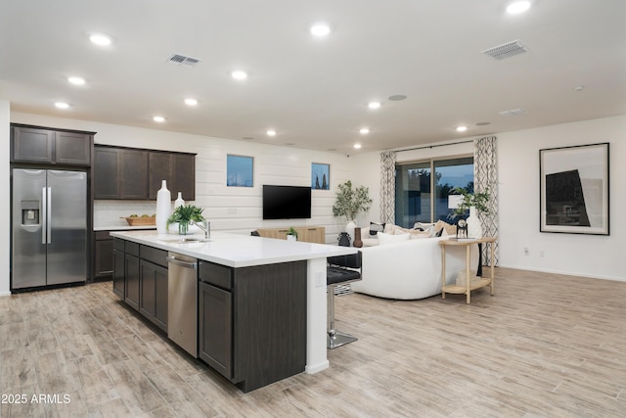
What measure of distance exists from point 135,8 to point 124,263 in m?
2.85

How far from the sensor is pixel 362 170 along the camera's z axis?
10219 mm

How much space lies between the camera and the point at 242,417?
7.05ft

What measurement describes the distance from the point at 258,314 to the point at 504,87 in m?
4.10

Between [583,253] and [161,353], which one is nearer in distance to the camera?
[161,353]

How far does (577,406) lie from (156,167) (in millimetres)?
6673

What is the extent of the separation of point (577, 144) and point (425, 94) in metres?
3.57

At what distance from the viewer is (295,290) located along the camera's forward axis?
267 centimetres

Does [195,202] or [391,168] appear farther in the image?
[391,168]

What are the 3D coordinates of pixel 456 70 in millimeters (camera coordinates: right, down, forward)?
(1574, -1515, 4008)

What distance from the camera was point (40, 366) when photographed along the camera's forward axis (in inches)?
111

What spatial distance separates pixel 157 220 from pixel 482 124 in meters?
5.69

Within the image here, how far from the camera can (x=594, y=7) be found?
2.74 m

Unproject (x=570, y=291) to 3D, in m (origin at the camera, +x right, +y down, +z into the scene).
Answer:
(3.78, 1.21, 5.36)

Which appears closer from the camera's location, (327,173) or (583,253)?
(583,253)

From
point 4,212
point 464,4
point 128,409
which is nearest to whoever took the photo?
point 128,409

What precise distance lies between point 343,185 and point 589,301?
6286 millimetres

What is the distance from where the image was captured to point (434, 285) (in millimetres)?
4953

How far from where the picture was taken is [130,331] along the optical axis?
3.64m

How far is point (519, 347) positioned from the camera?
10.6 feet

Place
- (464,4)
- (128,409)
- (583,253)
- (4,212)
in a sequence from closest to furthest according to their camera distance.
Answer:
(128,409) → (464,4) → (4,212) → (583,253)

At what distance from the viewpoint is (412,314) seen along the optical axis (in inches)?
167

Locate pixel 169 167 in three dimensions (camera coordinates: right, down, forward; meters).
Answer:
(-2.72, -0.78, 6.91)
